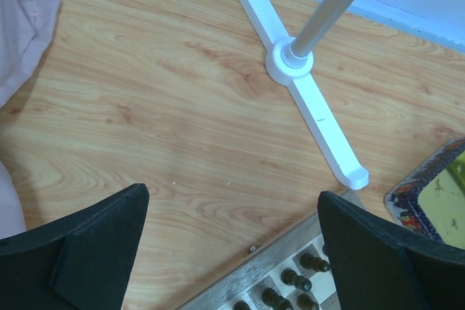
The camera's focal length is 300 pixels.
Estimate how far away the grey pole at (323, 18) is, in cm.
30.0
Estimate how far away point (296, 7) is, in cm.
42.7
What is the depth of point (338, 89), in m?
0.418
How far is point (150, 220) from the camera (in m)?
0.329
